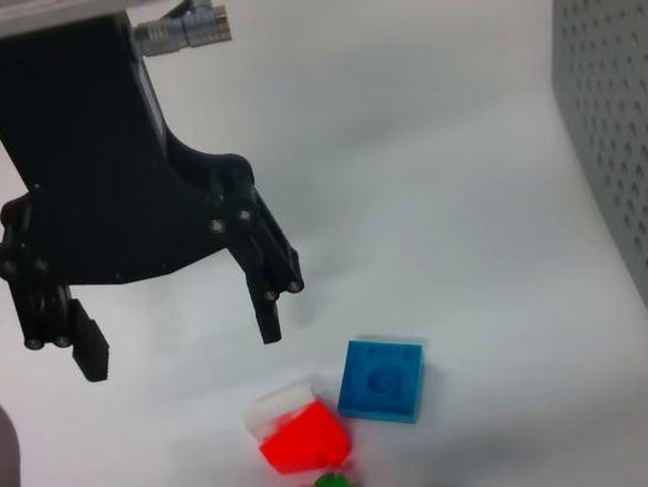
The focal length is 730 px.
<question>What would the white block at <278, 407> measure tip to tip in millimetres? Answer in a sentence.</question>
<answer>It measures roughly 31 mm.</answer>
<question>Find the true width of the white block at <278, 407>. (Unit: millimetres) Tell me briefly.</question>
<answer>Probably around 14 mm.</answer>
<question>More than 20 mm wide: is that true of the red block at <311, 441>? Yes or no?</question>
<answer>yes</answer>
